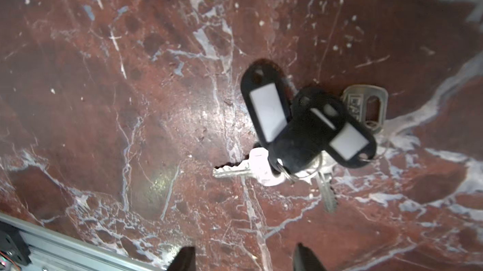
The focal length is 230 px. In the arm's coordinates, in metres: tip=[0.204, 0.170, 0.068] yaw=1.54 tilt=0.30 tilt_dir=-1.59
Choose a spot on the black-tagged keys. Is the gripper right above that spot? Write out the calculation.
Black-tagged keys: at (306, 128)
Spot straight below the gripper: (273, 168)
Gap right in the image ~ 0.017 m
Gap up in the image ~ 0.032 m
Image right, in the arm's axes = (cos(yaw), sin(yaw)) = (cos(1.54), sin(1.54)) = (0.031, 1.000)
Image up, in the arm's axes = (-sin(yaw), cos(yaw)) = (-1.000, 0.031)
Move = gap right * image right + gap up * image up = 0.017 * (0.031, 1.000) + 0.032 * (-1.000, 0.031) = (-0.031, 0.018) m
New position = tip + move = (0.204, 0.170) + (-0.031, 0.018) = (0.173, 0.188) m
Distance to move = sqrt((-0.031)**2 + 0.018**2) = 0.036 m
Lined up (within 0.02 m)? 0.036 >= 0.02, so no
